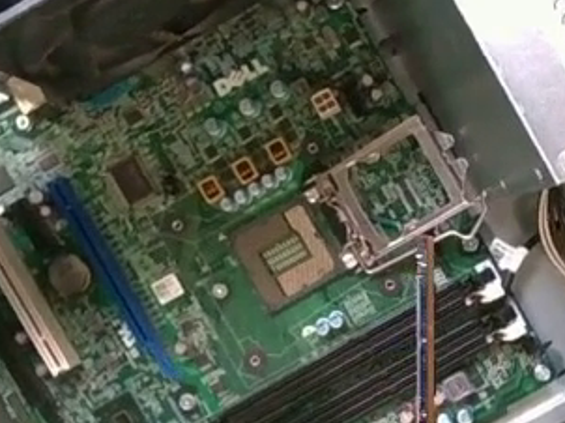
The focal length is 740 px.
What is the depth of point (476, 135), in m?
0.28
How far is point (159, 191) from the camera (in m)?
0.35
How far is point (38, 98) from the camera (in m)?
0.33
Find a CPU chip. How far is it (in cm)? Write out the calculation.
Position in the image: (287, 257)
Opposite edges: (248, 276), (321, 233)
Apparent size = sqrt((321 - 248)^2 + (276 - 233)^2) = 85 px
True size: about 4.0 cm
Distance from the camera = focal length * true size / apparent size = 740 * 4.0 / 85 = 34.8 cm
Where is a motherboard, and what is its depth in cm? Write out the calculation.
Position in the image: (171, 264)
Opposite edges: (6, 405), (463, 164)
Apparent size = sqrt((463 - 6)^2 + (405 - 164)^2) = 517 px
True size: about 24.8 cm
Distance from the camera = focal length * true size / apparent size = 740 * 24.8 / 517 = 35.5 cm
